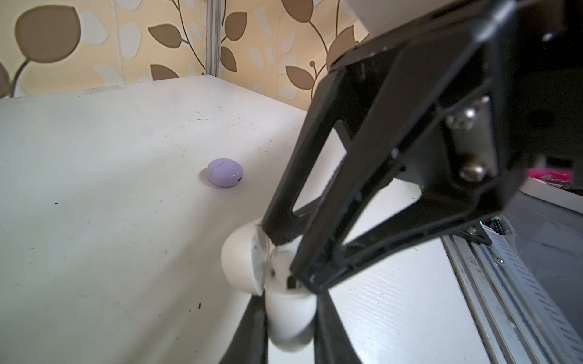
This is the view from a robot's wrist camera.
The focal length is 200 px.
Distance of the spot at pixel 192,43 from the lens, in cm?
Measured from the camera, the spot at pixel 192,43 is 65.1 cm away.

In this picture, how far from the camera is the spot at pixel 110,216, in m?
In camera coordinates, the spot at pixel 110,216 has a depth of 0.210 m.

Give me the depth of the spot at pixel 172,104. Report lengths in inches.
The depth of the spot at pixel 172,104 is 17.9 in.

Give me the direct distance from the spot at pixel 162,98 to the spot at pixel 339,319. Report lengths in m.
A string stretched from the spot at pixel 162,98 to the spot at pixel 339,319 would measure 0.546 m.

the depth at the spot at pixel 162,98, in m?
The estimated depth of the spot at pixel 162,98 from the camera is 0.463 m.

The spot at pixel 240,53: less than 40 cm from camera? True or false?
False.

